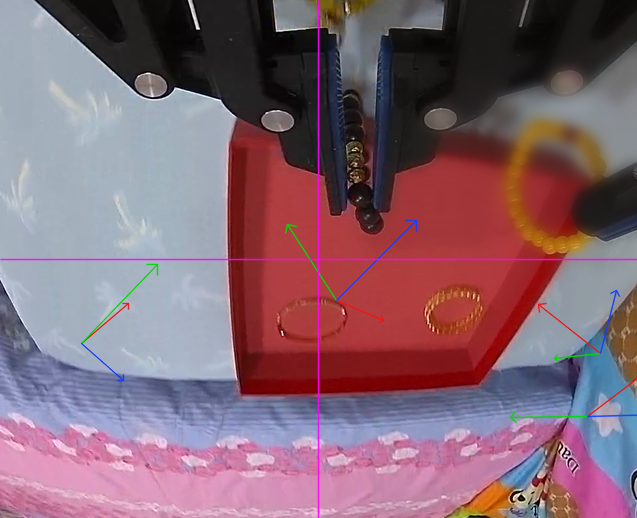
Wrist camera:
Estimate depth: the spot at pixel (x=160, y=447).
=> It's 44.2 centimeters away.
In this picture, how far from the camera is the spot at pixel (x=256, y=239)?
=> The camera is 29.8 centimeters from the spot at pixel (x=256, y=239).
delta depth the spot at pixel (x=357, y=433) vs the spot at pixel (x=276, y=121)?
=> 36.7 centimeters more distance.
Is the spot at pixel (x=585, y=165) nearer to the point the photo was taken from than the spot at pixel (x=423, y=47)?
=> no
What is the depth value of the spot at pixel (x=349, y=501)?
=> Roughly 62.0 centimeters from the viewpoint.
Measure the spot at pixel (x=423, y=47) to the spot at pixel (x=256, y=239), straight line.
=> Straight line: 24.0 centimeters.
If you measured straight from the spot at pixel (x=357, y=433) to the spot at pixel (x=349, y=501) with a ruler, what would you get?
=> Just about 27.3 centimeters.
